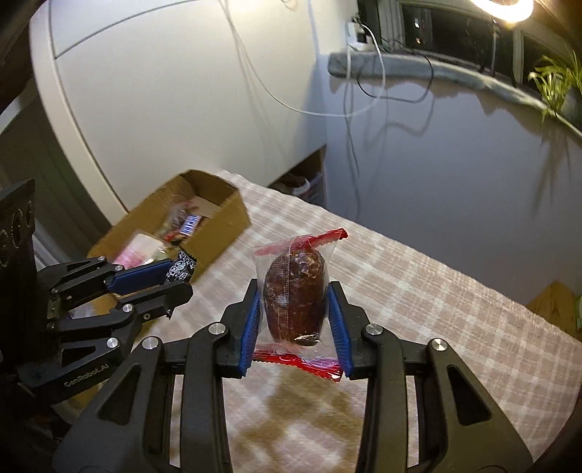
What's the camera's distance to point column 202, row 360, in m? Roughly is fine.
0.06 m

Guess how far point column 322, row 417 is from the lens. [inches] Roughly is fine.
6 in

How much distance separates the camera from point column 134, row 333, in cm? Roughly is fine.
9 cm

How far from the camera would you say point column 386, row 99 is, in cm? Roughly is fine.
49 cm

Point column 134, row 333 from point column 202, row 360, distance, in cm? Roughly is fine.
7 cm

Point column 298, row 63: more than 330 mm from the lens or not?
yes

